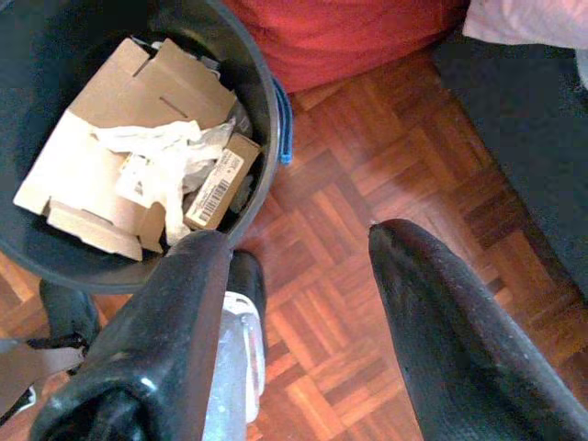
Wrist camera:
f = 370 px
Question: camera to pixel x=194, y=305 longer than camera to pixel x=294, y=24? Write 1 for yes and 0 for no.
Answer: 0

Question: Which has more distance from the camera: pixel x=29, y=358 or pixel x=52, y=335?
Answer: Pixel x=52, y=335.

Question: Which lies at a shorter distance from the camera: the barcoded box at pixel x=219, y=180 or pixel x=361, y=223?
Answer: The barcoded box at pixel x=219, y=180.

Question: Range to pixel x=254, y=121?
Answer: 44.1 cm.

